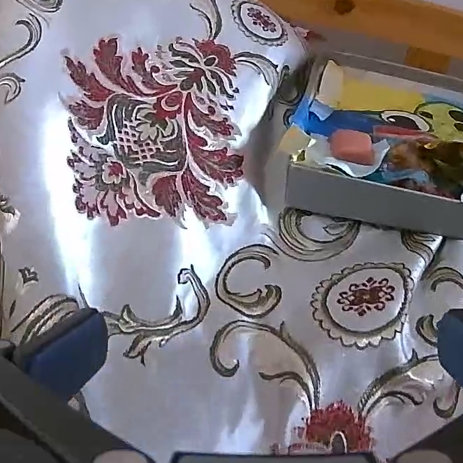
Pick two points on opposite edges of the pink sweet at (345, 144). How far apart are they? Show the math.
True size: about 3.4 cm
Edges: (329, 141), (373, 150)
Size in the image = sqrt((373 - 329)^2 + (150 - 141)^2) = 45 px
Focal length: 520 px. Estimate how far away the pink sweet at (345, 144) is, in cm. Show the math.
Distance from the camera = focal length * true size / size in the image = 520 * 3.4 / 45 = 39.3 cm
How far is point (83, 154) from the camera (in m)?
0.320
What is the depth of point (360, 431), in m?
0.258
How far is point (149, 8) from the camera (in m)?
0.415
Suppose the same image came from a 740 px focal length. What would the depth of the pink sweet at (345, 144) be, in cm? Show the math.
Distance from the camera = focal length * true size / size in the image = 740 * 3.4 / 45 = 55.9 cm
